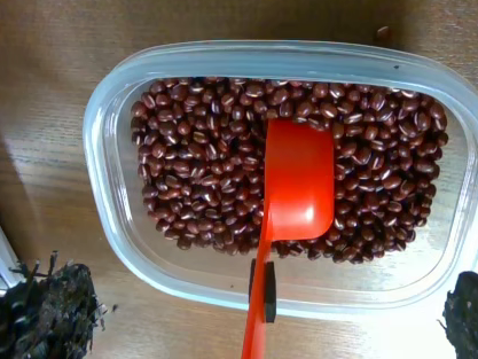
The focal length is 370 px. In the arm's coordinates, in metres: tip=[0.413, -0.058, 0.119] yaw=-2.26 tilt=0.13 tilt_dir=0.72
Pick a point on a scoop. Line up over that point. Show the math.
Scoop: pixel (298, 154)
Going straight down, the gripper lands at: (297, 178)
Offset right in the picture ≈ 0.000 m
Offset up in the picture ≈ 0.008 m
Picture right, in the arm's axes = (cos(yaw), sin(yaw)) = (cos(-2.26), sin(-2.26)) = (-0.636, -0.772)
Picture up, in the arm's axes = (-sin(yaw), cos(yaw)) = (0.772, -0.636)
Move = offset right · picture right + offset up · picture up = 0.000 · (-0.636, -0.772) + 0.008 · (0.772, -0.636) = (0.006, -0.005) m
Goal = tip + move = (0.413, -0.058) + (0.006, -0.005) = (0.419, -0.063) m
Distance to move = √(0.006² + (-0.005)²) = 0.008 m
Lined up to begin with (within 0.02 m)? 0.008 < 0.02, so yes
